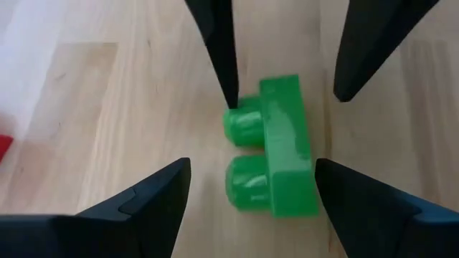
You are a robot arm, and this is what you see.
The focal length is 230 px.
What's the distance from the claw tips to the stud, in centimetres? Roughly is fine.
2 centimeters.
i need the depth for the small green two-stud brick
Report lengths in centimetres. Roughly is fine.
10 centimeters.
